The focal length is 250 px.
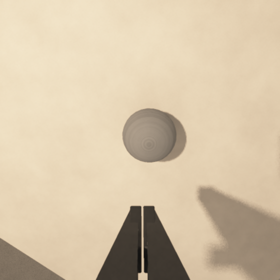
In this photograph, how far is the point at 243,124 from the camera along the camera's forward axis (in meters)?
0.280

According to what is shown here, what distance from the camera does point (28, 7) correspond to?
0.832ft

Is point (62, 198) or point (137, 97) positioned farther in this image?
point (62, 198)

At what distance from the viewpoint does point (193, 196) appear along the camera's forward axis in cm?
31.3

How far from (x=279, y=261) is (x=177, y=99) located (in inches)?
10.43

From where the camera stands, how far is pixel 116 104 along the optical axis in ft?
0.922

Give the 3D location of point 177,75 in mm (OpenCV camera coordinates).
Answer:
(41, -69, 267)

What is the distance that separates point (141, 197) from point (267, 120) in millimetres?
176

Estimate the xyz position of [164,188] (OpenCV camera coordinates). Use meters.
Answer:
(0.030, 0.061, 0.312)

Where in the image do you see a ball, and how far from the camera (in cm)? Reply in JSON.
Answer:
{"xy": [149, 135], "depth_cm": 23.2}

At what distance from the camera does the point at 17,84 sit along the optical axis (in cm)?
28.0

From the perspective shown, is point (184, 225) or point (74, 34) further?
point (184, 225)

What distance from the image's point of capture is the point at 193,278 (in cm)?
35.5

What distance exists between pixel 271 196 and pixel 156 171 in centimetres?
14.6

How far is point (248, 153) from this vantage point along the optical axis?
11.46 inches

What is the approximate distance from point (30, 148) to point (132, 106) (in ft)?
0.449

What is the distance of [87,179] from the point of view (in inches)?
12.34

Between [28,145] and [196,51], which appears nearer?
[196,51]
